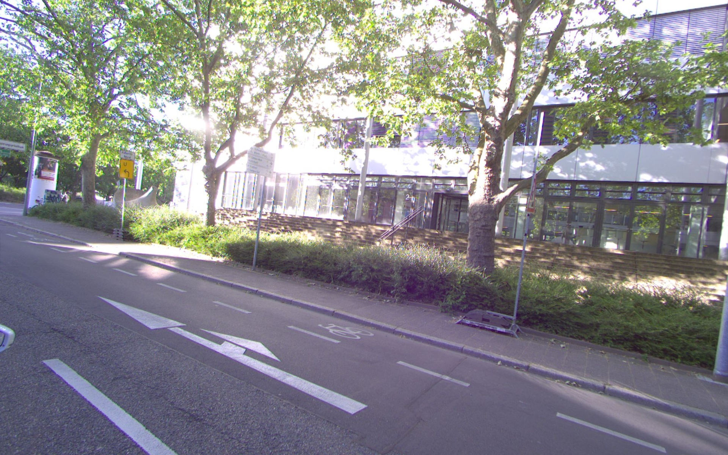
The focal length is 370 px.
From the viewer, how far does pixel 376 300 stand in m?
9.03

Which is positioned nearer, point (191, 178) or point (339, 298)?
point (339, 298)

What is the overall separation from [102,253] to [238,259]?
4238mm

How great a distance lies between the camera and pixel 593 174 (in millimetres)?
18103

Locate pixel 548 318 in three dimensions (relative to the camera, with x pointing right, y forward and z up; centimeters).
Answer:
(357, 729, -152)

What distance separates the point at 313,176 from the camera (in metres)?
28.3

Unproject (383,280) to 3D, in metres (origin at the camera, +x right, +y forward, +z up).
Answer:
(0.45, 9.22, -1.01)

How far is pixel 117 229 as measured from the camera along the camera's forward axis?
15927mm

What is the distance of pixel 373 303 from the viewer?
8.67 meters

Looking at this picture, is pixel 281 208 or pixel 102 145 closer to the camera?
pixel 102 145

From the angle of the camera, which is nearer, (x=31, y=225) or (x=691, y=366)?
(x=691, y=366)

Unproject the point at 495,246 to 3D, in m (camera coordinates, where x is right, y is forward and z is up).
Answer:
(3.04, 8.76, -0.19)

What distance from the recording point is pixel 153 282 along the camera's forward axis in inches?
326

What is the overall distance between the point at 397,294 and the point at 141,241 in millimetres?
11396

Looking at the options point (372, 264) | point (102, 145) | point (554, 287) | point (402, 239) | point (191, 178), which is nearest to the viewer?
point (554, 287)

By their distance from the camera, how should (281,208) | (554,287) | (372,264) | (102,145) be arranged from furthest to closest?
1. (281,208)
2. (102,145)
3. (372,264)
4. (554,287)

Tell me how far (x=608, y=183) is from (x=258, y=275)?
16.8 meters

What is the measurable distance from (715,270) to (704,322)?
7.52 m

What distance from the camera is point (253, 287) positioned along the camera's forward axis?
8969 millimetres

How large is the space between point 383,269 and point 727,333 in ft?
20.9

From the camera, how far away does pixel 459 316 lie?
26.4 feet

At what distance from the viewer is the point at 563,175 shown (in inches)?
739

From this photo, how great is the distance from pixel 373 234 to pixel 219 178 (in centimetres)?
754
